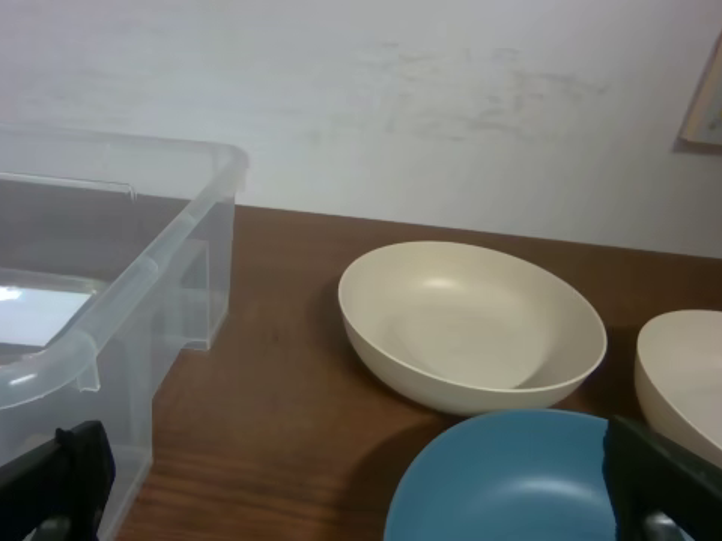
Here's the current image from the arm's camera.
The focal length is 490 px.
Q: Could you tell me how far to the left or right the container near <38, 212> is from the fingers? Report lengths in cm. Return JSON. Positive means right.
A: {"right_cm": -26.4}
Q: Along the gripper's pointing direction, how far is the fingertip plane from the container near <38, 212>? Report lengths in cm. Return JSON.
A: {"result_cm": 32.1}
